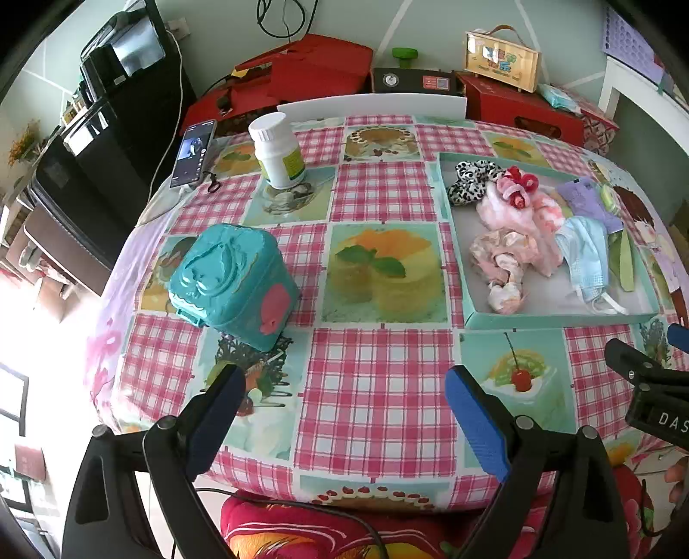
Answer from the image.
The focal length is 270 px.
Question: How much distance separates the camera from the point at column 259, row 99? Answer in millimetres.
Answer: Around 468 millimetres

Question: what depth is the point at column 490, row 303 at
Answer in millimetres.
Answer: Around 200 millimetres

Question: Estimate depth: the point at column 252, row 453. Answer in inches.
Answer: Around 7.1 inches

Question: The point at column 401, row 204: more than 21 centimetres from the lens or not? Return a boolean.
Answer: True

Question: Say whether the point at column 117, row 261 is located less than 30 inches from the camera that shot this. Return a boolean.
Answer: True

